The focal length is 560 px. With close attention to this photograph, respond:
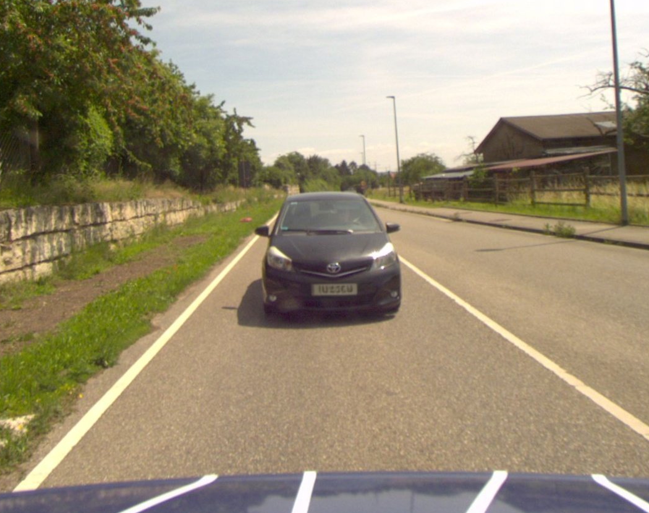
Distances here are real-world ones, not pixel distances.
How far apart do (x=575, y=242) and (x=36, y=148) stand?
13.1m

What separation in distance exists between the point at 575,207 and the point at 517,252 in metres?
7.91

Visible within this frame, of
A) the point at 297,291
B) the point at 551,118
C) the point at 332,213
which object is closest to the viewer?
the point at 297,291

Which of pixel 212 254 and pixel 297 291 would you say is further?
pixel 212 254

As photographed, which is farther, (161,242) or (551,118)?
(551,118)

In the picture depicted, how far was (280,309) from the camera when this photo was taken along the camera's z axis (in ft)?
20.9

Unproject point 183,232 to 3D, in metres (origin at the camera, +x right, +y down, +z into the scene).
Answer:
(-5.21, -0.95, 20.50)

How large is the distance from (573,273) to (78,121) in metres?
12.4

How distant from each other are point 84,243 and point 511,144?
42.3 meters

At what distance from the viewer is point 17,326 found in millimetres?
7594

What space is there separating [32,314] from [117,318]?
72.8 inches

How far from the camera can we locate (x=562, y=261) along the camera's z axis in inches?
443

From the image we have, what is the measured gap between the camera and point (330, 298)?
22.5 ft

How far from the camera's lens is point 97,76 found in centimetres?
1109

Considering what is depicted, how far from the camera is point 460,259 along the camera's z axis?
1206 centimetres

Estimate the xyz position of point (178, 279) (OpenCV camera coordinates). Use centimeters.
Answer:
(-269, 38, 1041)

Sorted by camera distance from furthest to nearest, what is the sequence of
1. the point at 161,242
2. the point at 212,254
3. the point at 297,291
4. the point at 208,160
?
the point at 208,160, the point at 161,242, the point at 212,254, the point at 297,291

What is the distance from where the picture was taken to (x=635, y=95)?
93.3 feet

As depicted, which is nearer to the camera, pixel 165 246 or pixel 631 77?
pixel 165 246

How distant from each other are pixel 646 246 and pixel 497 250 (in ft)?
9.86

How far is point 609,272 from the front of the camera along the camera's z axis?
9813 millimetres

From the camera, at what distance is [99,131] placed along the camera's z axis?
54.4ft

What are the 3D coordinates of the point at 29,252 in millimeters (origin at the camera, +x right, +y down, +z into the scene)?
(-5123, -101, 9685)
